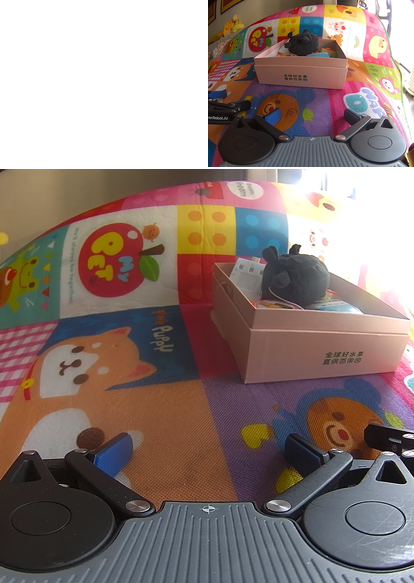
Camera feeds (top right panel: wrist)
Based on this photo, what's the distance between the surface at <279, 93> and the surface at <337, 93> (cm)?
The actual distance between the surface at <279, 93> and the surface at <337, 93> is close to 12.0 centimeters.

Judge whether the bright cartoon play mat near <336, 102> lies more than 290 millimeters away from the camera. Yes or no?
no

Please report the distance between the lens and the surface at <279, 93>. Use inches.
The range from the camera to the surface at <279, 93> is 7.5 inches.

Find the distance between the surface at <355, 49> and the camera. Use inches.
From where the picture was taken, the surface at <355, 49> is about 15.0 inches away.

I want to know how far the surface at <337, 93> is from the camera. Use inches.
The camera is separated from the surface at <337, 93> by 7.5 inches.

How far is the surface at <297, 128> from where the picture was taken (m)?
Seen from the camera, the surface at <297, 128> lies at a depth of 0.131 meters.

